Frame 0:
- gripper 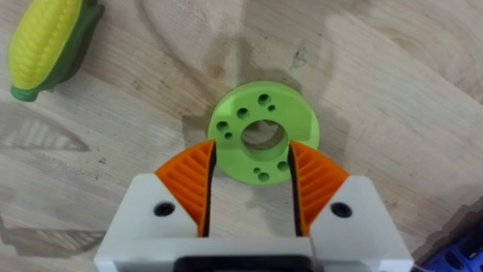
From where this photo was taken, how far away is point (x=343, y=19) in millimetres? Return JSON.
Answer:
{"result_mm": 197}
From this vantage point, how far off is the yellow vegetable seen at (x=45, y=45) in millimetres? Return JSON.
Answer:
{"result_mm": 175}
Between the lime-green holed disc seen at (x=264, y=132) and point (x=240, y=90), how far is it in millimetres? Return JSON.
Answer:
{"result_mm": 49}
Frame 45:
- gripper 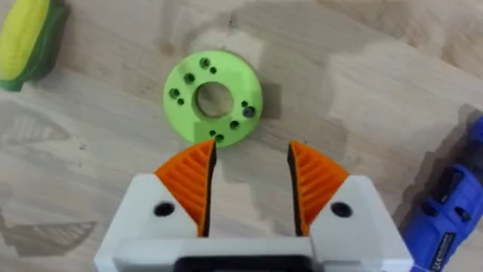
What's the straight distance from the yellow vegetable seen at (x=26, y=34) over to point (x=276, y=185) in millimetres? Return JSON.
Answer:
{"result_mm": 260}
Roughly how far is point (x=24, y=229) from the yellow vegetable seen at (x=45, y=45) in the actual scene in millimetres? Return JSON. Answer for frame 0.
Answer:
{"result_mm": 219}
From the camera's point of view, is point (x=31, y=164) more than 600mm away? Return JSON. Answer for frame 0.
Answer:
{"result": false}
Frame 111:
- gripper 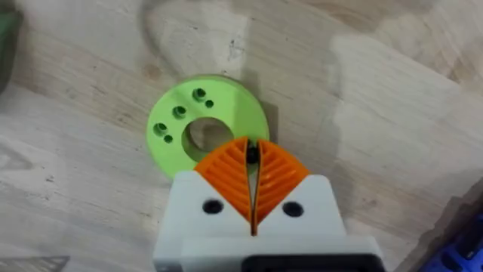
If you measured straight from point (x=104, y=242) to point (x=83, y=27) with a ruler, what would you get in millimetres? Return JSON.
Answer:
{"result_mm": 193}
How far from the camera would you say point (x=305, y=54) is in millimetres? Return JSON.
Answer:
{"result_mm": 197}
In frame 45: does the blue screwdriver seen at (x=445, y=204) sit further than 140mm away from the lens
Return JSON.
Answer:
{"result": true}
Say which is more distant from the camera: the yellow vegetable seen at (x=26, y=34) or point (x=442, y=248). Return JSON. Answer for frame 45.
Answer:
{"result": "point (x=442, y=248)"}
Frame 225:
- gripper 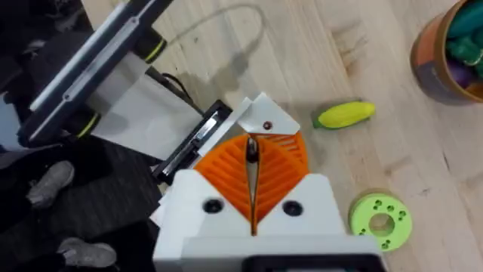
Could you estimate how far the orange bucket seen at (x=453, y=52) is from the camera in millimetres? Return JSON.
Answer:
{"result_mm": 342}
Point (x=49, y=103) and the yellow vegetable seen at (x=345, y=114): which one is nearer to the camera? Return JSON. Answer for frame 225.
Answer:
{"result": "point (x=49, y=103)"}
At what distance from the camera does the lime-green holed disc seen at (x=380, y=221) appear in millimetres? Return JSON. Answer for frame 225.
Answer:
{"result_mm": 440}
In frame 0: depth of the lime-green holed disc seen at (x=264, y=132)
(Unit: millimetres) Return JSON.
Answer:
{"result_mm": 237}
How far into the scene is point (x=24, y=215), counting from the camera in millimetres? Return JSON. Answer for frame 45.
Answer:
{"result_mm": 311}
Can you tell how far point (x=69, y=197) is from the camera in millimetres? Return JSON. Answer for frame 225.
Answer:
{"result_mm": 1650}
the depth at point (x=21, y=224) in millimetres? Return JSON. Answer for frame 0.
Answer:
{"result_mm": 285}
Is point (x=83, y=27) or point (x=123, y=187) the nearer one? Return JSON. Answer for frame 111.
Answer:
{"result": "point (x=83, y=27)"}
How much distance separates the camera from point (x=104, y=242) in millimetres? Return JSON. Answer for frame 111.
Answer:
{"result_mm": 263}
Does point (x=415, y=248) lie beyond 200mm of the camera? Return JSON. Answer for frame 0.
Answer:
{"result": true}
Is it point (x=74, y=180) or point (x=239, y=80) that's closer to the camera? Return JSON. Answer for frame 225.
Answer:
{"result": "point (x=239, y=80)"}
